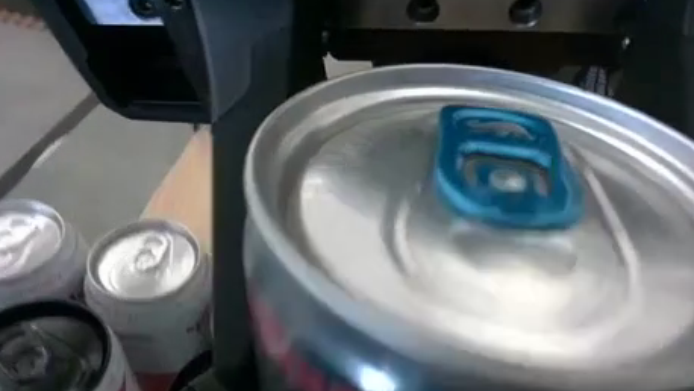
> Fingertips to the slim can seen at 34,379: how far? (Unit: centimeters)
14.1cm.
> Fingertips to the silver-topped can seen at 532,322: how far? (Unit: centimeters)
5.3cm.
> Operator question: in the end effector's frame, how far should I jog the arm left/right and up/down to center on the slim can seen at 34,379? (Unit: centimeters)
12.7cm to the left / 3.9cm down.
